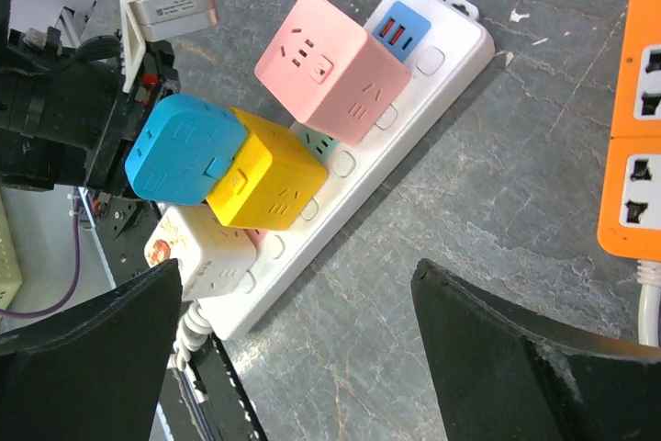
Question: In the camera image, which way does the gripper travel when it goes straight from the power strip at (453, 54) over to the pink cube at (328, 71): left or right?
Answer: left

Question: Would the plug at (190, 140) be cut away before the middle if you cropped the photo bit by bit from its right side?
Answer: no

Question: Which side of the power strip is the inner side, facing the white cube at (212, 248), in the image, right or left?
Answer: left

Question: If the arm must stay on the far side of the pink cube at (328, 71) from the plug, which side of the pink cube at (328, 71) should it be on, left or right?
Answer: right

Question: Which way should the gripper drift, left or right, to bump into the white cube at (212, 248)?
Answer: left

